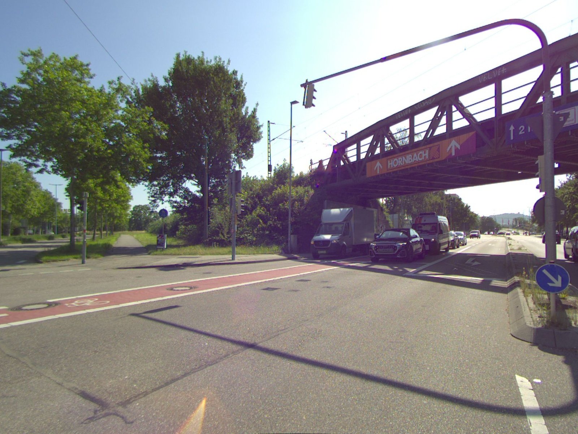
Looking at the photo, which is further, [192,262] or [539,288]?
[192,262]

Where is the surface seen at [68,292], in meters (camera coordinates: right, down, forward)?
(-5.95, 1.97, 9.73)

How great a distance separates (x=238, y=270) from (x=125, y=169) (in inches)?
527

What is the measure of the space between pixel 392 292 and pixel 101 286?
830 cm

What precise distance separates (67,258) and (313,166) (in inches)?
829

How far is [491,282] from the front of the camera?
10.4 metres

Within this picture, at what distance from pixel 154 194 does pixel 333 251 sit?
60.4 feet

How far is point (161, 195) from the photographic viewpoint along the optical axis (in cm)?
3182

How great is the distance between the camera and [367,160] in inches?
1030

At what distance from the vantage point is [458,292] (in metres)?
8.94

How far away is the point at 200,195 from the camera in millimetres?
33700

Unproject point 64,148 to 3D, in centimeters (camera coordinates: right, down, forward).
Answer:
(-1279, -375, 2066)

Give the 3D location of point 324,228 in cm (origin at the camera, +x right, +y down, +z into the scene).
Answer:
(237, 71, 2319)

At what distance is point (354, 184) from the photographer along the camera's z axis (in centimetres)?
3074

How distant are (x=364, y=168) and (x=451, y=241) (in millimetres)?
10546

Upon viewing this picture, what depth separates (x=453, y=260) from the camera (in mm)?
18371

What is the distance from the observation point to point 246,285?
34.5 ft

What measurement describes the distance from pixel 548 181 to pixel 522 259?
34.3 ft

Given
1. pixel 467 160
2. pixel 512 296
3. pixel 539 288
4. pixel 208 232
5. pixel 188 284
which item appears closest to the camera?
pixel 539 288

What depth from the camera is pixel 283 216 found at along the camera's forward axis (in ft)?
91.6

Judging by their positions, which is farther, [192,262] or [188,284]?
[192,262]

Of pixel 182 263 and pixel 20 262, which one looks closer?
pixel 182 263

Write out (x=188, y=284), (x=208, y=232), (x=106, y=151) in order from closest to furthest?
(x=188, y=284) < (x=106, y=151) < (x=208, y=232)
